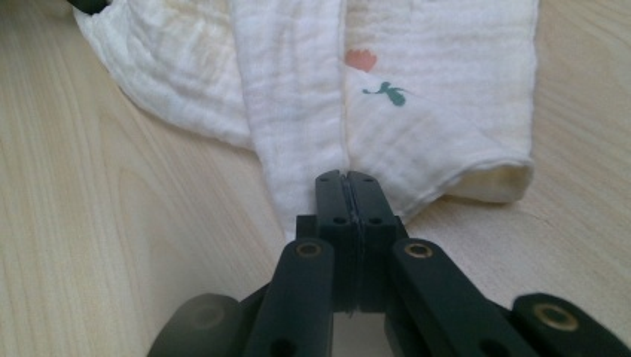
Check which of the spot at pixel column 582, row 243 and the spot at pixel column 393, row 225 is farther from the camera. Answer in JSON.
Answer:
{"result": "spot at pixel column 582, row 243"}
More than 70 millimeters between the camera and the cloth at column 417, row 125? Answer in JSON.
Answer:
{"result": true}
